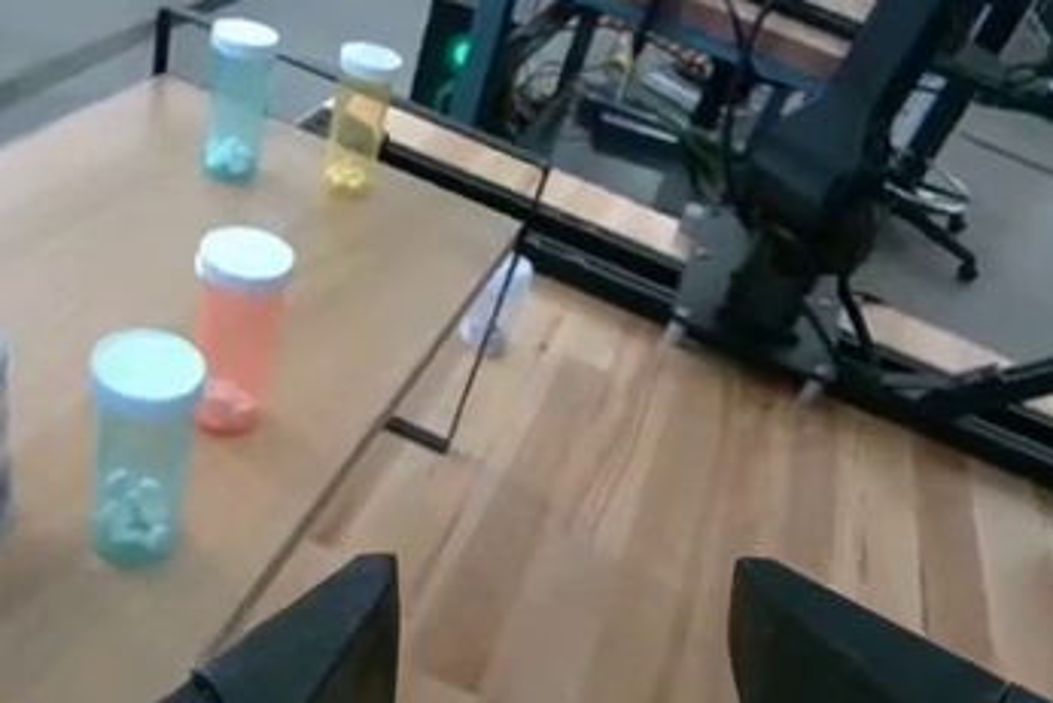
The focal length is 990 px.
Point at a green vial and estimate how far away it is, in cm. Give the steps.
Position in the image: (147, 448)
Edges: (95, 448), (193, 448)
Apparent size = 193 − 95 = 98 px
Actual size ≈ 2.3 cm
Distance from the camera = focal length × actual size ÷ apparent size = 990 × 2.3 ÷ 98 = 23.2 cm
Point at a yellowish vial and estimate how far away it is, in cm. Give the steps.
Position in the image: (360, 114)
Edges: (342, 191), (372, 45)
Apparent size = √((372 − 342)² + (191 − 45)²) = 149 px
Actual size ≈ 6.6 cm
Distance from the camera = focal length × actual size ÷ apparent size = 990 × 6.6 ÷ 149 = 43.9 cm
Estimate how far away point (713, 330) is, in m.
0.713
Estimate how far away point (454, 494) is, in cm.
53.7
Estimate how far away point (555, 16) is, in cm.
245.2
